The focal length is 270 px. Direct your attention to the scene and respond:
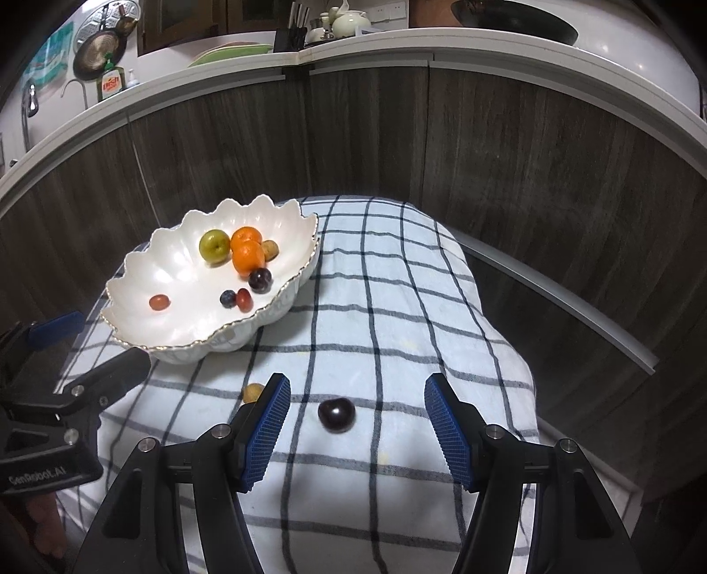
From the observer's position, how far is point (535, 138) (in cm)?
28.0

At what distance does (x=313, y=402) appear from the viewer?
0.21 meters

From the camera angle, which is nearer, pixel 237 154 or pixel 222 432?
pixel 222 432

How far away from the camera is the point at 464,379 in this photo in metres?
0.21

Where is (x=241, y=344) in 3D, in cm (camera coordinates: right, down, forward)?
(-10.1, 3.5, 22.2)

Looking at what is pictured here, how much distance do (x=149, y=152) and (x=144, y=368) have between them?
56.4cm

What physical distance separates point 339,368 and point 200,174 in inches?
22.43

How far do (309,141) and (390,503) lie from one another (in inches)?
30.91

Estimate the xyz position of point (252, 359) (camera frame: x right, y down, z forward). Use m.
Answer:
(-0.101, 0.054, 0.249)

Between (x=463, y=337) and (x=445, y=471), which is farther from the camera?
(x=463, y=337)

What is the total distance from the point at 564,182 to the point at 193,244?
0.57 meters

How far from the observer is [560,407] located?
1.545ft

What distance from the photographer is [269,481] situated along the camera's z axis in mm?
164

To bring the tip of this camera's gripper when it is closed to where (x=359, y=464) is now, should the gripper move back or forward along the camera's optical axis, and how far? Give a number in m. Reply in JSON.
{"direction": "forward", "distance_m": 0.045}

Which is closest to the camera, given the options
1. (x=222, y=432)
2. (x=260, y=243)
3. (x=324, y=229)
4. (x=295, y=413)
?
(x=222, y=432)

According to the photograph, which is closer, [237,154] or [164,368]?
[164,368]

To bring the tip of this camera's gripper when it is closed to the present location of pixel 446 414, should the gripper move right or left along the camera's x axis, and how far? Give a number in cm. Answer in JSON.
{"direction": "right", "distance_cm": 3.2}

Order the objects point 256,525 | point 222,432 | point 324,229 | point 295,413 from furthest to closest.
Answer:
point 324,229 > point 295,413 > point 256,525 > point 222,432

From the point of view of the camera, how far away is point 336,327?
10.76 inches

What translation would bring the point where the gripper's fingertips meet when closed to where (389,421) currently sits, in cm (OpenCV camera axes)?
(2.5, 5.5, 6.9)

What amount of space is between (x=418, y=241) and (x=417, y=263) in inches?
2.15

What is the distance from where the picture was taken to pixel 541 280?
1.319ft

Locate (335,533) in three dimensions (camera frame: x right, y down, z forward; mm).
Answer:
(-14, 156, 136)

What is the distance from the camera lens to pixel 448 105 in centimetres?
34.8

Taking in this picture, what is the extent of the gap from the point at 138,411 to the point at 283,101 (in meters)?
0.72

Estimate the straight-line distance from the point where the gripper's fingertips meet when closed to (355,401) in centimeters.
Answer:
9.5

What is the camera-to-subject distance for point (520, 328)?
1.575 feet
